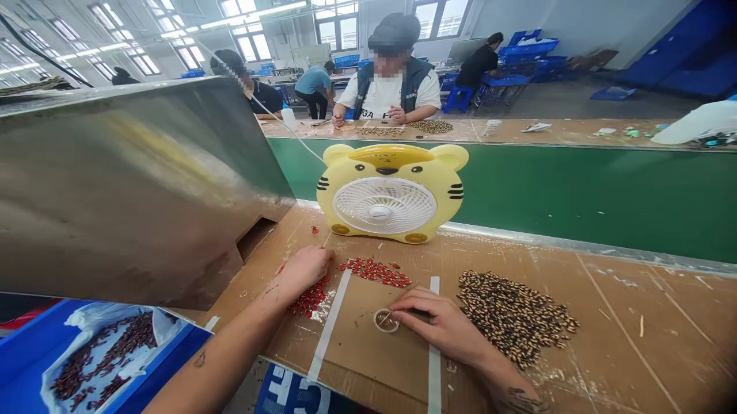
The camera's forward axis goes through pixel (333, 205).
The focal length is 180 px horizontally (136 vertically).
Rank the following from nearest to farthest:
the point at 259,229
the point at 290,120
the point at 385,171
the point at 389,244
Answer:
the point at 385,171, the point at 389,244, the point at 259,229, the point at 290,120

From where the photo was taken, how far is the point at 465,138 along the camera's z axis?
2.744 ft

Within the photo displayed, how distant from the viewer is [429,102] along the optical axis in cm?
105.5

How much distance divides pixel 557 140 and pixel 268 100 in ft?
5.865

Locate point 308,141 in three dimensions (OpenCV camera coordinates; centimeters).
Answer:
(-15.3, -51.6, 109.2)

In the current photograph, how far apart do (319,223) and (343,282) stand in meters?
0.203

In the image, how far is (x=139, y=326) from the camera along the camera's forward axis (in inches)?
21.26

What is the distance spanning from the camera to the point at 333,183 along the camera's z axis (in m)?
0.313

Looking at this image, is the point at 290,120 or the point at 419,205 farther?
the point at 290,120

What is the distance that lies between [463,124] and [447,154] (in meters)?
1.023

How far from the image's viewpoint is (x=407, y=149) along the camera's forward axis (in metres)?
0.244

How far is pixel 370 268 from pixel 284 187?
1.121 ft

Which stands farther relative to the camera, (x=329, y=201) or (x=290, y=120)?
(x=290, y=120)

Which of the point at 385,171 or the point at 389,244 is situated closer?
the point at 385,171

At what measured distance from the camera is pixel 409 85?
0.994m

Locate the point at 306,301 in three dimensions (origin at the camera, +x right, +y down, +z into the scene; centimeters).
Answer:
(-5.2, 24.2, 34.3)

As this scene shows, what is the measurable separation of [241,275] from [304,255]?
0.647 ft

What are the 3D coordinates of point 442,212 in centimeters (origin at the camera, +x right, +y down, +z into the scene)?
(19.1, 1.6, 31.6)

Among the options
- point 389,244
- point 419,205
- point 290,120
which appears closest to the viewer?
point 419,205

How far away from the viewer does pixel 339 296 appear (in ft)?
1.145

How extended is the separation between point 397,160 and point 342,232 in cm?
25.2

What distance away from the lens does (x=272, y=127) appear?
1.225m

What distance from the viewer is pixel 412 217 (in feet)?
1.086
